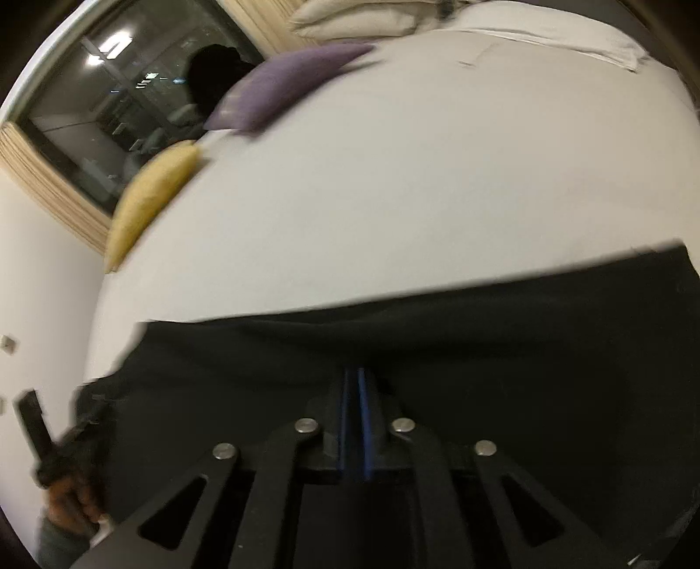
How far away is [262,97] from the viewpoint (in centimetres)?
45.5

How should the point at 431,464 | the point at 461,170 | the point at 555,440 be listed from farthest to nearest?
the point at 461,170 → the point at 555,440 → the point at 431,464

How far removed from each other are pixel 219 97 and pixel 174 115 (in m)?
0.737

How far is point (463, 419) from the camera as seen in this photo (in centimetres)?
12.1

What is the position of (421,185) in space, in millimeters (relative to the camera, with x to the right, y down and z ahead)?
(68, -107, 227)

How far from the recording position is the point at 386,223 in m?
0.220

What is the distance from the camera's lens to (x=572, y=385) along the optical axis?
105 mm

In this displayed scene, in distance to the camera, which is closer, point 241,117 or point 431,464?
point 431,464

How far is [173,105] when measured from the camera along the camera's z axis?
155.2 centimetres

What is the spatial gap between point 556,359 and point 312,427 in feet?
0.439

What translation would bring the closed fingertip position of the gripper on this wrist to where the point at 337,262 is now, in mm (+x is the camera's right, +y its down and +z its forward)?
(-10, -69, 91)

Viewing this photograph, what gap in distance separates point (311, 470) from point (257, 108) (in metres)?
0.640

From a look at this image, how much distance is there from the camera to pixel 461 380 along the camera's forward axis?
0.434 feet

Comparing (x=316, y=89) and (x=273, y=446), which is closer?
(x=273, y=446)

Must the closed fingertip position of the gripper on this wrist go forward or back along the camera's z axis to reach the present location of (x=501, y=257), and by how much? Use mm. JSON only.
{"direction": "forward", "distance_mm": 37}

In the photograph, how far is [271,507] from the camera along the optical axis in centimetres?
4.9

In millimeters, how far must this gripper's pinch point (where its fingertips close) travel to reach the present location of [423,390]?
42

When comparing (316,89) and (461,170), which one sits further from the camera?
(316,89)

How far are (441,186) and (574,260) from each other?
0.436ft

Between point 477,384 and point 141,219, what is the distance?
0.727 m

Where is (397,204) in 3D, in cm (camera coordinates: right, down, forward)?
(4.4, -8.7, 22.7)

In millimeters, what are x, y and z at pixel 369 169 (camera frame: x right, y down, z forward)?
(24, -143, 267)

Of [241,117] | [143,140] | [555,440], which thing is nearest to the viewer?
[555,440]

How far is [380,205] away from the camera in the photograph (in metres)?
0.234

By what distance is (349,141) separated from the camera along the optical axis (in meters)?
0.315

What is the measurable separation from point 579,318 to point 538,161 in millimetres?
174

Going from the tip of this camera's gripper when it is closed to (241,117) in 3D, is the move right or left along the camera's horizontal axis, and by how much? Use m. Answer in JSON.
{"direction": "left", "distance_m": 0.239}
